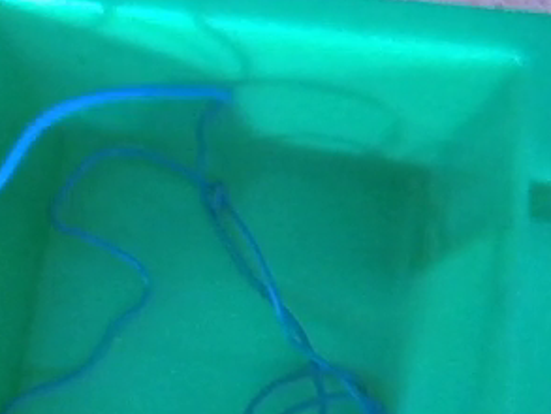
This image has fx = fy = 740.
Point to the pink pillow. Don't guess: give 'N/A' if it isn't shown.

N/A

Could you estimate how far the surface at 151,207 is from the camera (cm)? Just the number.

20.3

Locate a green bin and estimate the distance from the camera (cm). Don't guess: give 'N/A' if it isn't shown.

510,268, 12.8 cm

Estimate the true distance between the surface at 518,87 and the surface at 335,66. (Unit: cm) Just the number.

3.3

